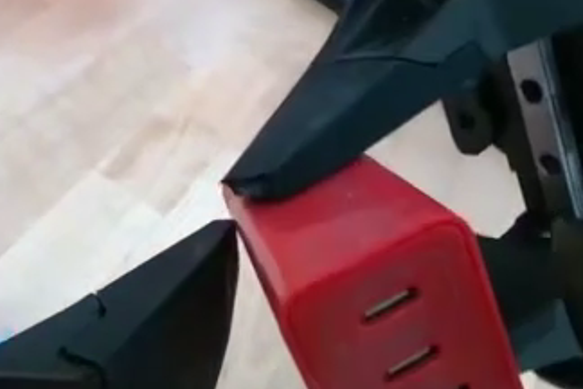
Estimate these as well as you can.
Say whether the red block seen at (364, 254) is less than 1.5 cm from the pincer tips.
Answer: No
